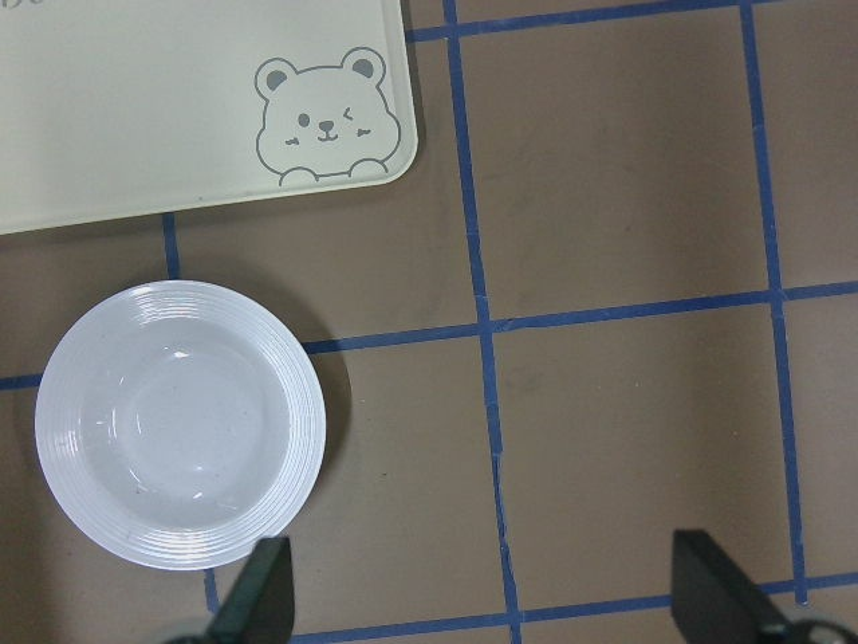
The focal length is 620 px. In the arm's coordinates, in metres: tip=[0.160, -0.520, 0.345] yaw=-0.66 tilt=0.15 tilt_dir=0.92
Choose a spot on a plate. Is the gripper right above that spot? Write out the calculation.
Plate: pixel (180, 405)
Spot straight below the gripper: (450, 410)
Offset right in the picture ~ -0.216 m
Offset up in the picture ~ 0.009 m
Picture right, in the arm's axes = (cos(yaw), sin(yaw)) = (cos(-0.66), sin(-0.66)) = (0.790, -0.613)
Picture up, in the arm's axes = (-sin(yaw), cos(yaw)) = (0.613, 0.790)
Move = offset right * picture right + offset up * picture up = -0.216 * (0.790, -0.613) + 0.009 * (0.613, 0.790) = (-0.165, 0.140) m
New position = tip + move = (0.160, -0.520) + (-0.165, 0.140) = (-0.005, -0.380) m
Distance to move = sqrt((-0.165)**2 + 0.140**2) = 0.216 m
Lined up (within 0.02 m)? 0.216 >= 0.02, so no
